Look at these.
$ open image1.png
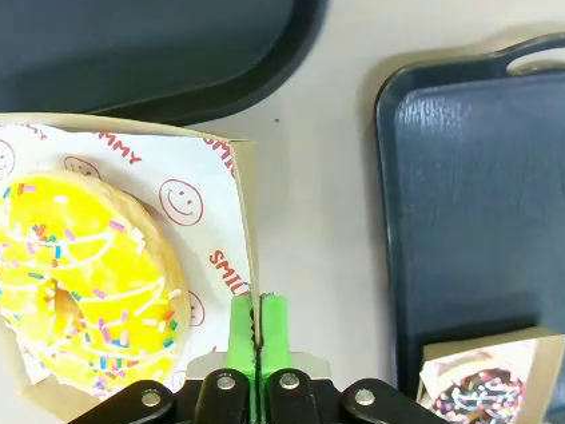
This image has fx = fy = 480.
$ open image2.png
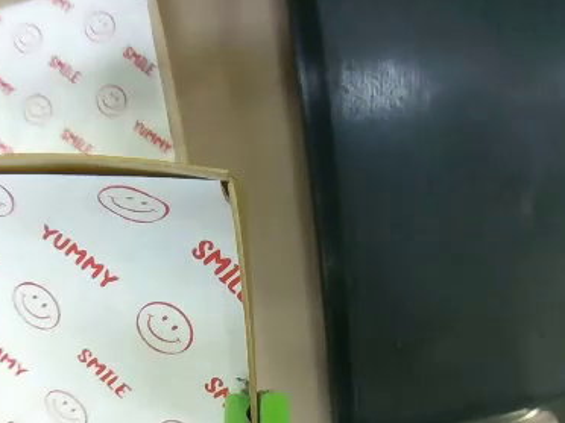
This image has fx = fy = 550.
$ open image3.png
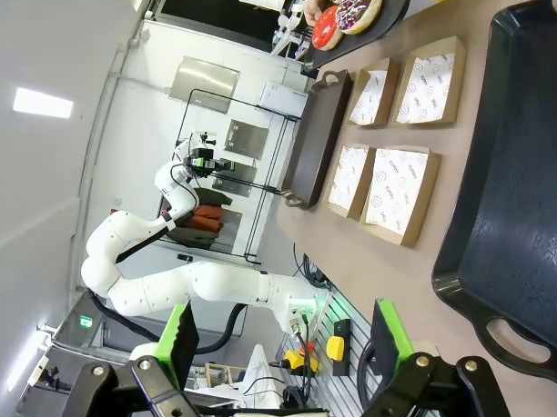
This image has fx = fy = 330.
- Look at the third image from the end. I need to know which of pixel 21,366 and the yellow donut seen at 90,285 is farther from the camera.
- Pixel 21,366
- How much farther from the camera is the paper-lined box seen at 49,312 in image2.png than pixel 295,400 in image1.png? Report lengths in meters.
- 0.046 m
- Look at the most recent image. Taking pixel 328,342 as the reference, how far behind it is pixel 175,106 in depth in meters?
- About 3.059 m
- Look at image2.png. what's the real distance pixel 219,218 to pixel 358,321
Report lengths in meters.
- About 0.243 m
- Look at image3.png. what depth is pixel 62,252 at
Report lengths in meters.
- About 3.153 m
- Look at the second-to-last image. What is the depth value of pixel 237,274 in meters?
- About 0.133 m
